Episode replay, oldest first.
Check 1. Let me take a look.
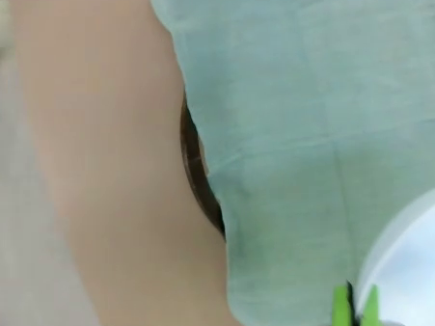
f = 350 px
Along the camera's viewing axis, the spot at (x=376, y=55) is 8.1 inches out.
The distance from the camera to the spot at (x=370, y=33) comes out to 8.0 inches.
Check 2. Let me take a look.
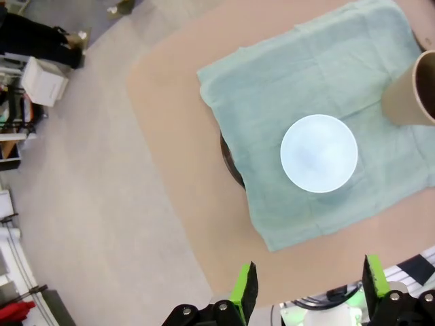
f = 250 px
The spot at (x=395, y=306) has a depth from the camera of 2.4 inches.
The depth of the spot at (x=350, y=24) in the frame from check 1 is 8.1 inches.
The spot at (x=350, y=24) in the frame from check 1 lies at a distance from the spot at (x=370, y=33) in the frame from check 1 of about 0.6 inches.
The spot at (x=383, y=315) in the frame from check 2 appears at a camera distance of 2.5 inches.
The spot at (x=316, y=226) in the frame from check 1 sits 9.2 inches from the camera.
